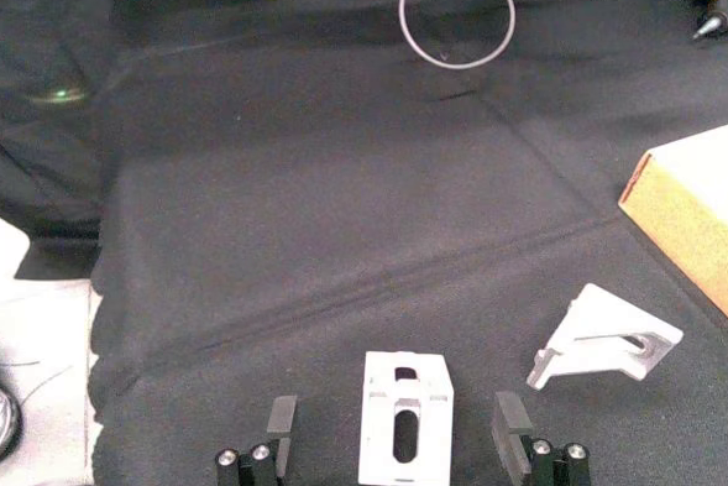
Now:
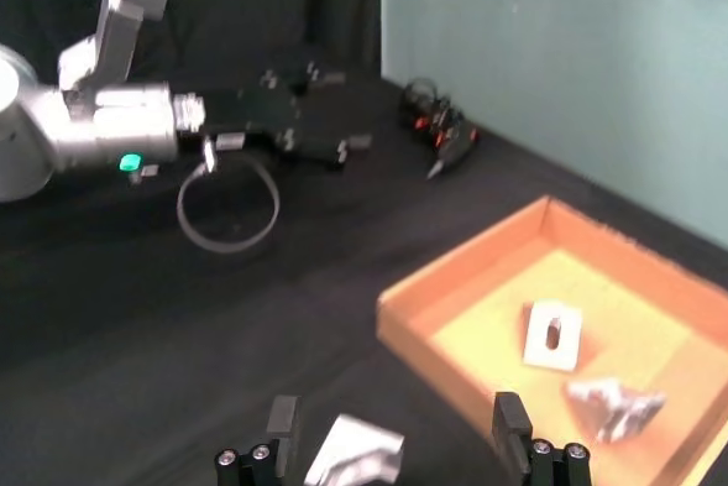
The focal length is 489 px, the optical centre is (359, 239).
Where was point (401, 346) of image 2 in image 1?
[656, 223]
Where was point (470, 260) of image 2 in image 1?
out of view
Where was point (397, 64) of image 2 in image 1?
out of view
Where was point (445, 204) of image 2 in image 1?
[715, 75]
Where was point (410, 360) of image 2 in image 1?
[666, 243]
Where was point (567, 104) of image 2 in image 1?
out of view
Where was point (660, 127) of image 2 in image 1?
out of view
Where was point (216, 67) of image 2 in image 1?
out of view
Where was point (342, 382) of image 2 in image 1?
[571, 249]
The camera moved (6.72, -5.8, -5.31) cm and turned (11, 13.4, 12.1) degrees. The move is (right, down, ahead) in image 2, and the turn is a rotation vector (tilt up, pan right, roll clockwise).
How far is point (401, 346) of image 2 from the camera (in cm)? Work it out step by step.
Same point in image 1: (656, 223)
Lens distortion: small
Without the rotation = (656, 223) rotated by (-11, -13.4, -12.1) degrees = (518, 269)
Parallax in x = 518 − 401 = 117 px
Pixels from centre = 518 − 359 = 159 px
Depth = (focal length × move right − pixels from centre × move ahead) / parallax = (489 × 6.72 − 159 × (-5.31)) / 117 = (3286.08 − (-844.29)) / 117 = 4130.37 / 117 = 35.3 cm
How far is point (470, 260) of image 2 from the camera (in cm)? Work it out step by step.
Same point in image 1: out of view, so can't triangulate
Depth by eye ≈ 39.6 cm
